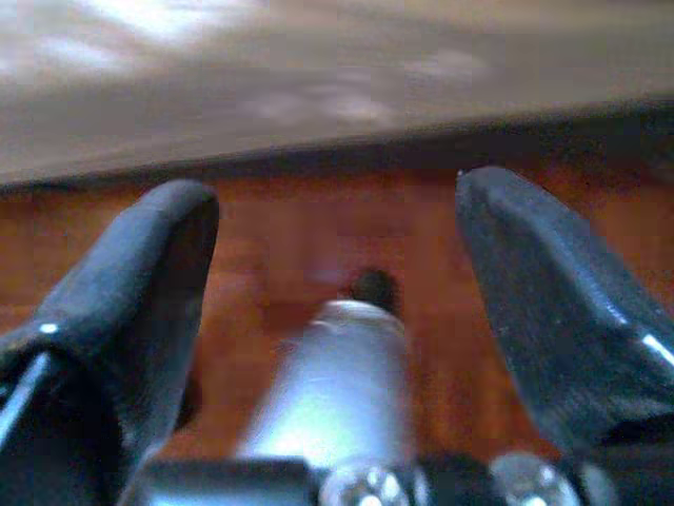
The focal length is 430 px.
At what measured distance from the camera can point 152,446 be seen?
0.223ft

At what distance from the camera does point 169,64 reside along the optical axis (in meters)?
0.265

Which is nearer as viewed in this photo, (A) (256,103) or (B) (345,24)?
(B) (345,24)

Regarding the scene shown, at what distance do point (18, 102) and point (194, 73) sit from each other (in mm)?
130

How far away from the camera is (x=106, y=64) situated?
26.5cm

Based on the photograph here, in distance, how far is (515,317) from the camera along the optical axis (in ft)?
0.245

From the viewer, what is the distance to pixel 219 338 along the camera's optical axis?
0.690m

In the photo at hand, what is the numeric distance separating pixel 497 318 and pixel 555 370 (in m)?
0.018

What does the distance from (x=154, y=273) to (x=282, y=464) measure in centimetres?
3.3

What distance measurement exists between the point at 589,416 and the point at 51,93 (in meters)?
0.343

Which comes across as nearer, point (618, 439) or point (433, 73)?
point (618, 439)

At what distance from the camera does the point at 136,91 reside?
283 mm

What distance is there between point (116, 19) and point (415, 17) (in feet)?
0.570

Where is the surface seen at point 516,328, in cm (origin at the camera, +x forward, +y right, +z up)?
(7.5, 3.2, -1.4)

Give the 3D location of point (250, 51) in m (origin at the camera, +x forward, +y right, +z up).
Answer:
(0.260, -0.052, 0.121)

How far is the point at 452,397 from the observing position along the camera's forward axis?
658 millimetres

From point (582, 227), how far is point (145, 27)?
270mm

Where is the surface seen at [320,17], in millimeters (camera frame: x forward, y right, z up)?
(242, -8, 132)

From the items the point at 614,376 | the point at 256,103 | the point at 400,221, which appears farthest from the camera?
the point at 400,221

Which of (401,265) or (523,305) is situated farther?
(401,265)

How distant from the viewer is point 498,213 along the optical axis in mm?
77

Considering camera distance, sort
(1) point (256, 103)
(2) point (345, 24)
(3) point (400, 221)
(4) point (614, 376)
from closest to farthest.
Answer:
1. (4) point (614, 376)
2. (2) point (345, 24)
3. (1) point (256, 103)
4. (3) point (400, 221)

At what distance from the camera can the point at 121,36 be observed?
9.98 inches
